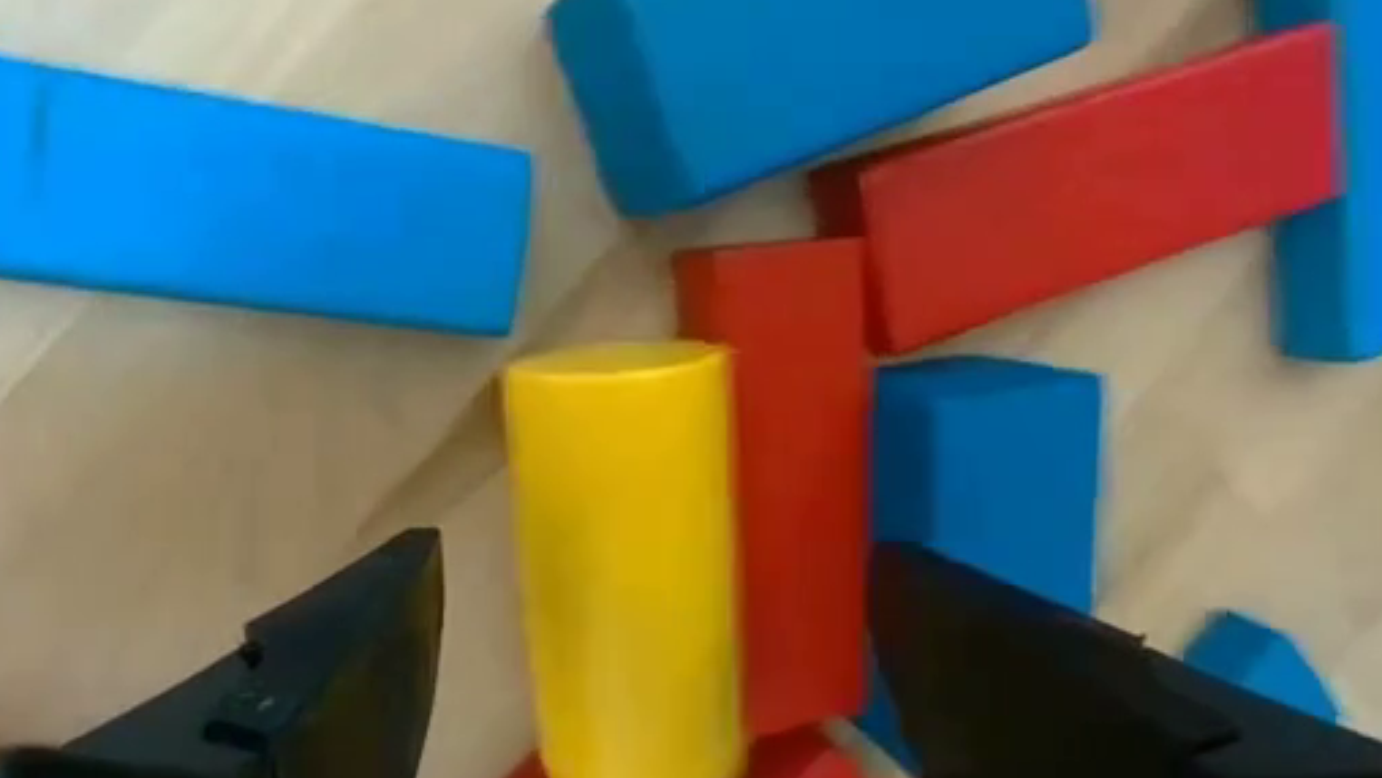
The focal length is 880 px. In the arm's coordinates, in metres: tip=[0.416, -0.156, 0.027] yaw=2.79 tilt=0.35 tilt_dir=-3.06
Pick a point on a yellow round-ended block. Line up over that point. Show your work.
Yellow round-ended block: pixel (629, 572)
Where the gripper would land: (656, 580)
Error right in the picture ≈ -0.004 m
Error up in the picture ≈ 0.001 m
Picture right, in the arm's axes = (cos(yaw), sin(yaw)) = (cos(2.79), sin(2.79)) = (-0.939, 0.344)
Picture up, in the arm's axes = (-sin(yaw), cos(yaw)) = (-0.344, -0.939)
Move = error right · picture right + error up · picture up = -0.004 · (-0.939, 0.344) + 0.001 · (-0.344, -0.939) = (0.003, -0.002) m
Goal = tip + move = (0.416, -0.156) + (0.003, -0.002) = (0.419, -0.158) m
Length of the move = √(0.003² + (-0.002)²) = 0.004 m
Lined up already (within 0.02 m)? 0.004 < 0.02, so yes
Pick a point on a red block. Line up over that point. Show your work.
Red block: pixel (806, 477)
Where the gripper would land: (656, 580)
Error right in the picture ≈ 0.028 m
Error up in the picture ≈ 0.008 m
Picture right, in the arm's axes = (cos(yaw), sin(yaw)) = (cos(2.79), sin(2.79)) = (-0.939, 0.344)
Picture up, in the arm's axes = (-sin(yaw), cos(yaw)) = (-0.344, -0.939)
Move = error right · picture right + error up · picture up = 0.028 · (-0.939, 0.344) + 0.008 · (-0.344, -0.939) = (-0.029, 0.002) m
Goal = tip + move = (0.416, -0.156) + (-0.029, 0.002) = (0.387, -0.154) m
Length of the move = √((-0.029)² + 0.002²) = 0.029 m
Lined up already (within 0.02 m)? 0.029 ≥ 0.02, so no
